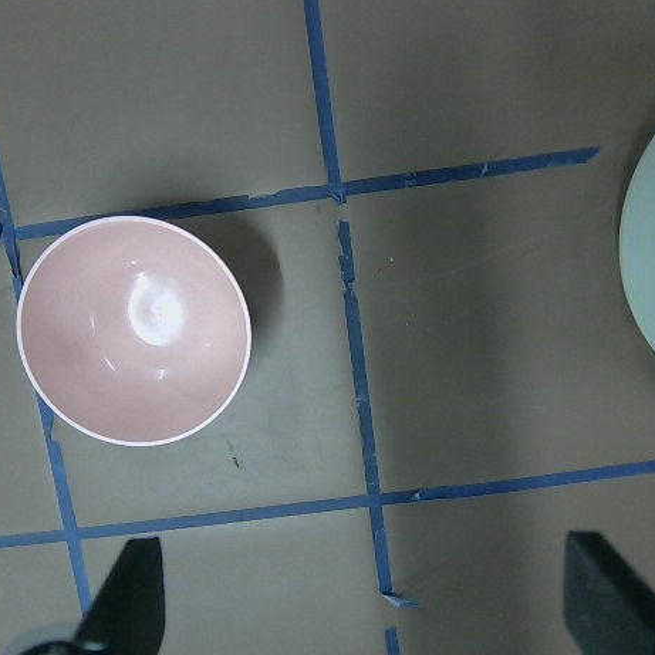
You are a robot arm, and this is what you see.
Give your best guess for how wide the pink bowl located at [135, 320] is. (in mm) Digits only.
149
